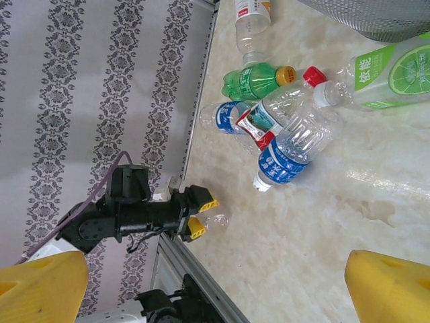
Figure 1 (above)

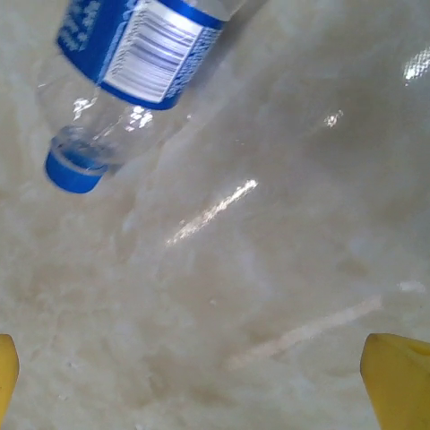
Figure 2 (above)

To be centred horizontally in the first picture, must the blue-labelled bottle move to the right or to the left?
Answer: left
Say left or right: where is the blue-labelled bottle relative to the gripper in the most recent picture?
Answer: left
